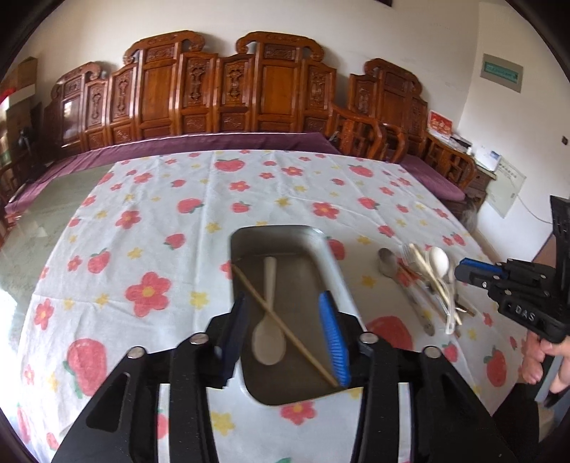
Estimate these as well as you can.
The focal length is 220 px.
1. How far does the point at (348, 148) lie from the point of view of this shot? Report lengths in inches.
The camera is 38.7 inches from the point at (348, 148).
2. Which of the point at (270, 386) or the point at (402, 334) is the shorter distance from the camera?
The point at (270, 386), I think.
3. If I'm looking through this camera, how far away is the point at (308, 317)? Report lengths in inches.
The point at (308, 317) sits about 10.0 inches away.
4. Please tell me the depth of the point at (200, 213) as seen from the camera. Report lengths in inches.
14.6 inches or so.
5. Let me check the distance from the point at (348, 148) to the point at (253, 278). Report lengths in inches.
Close to 36.9 inches.
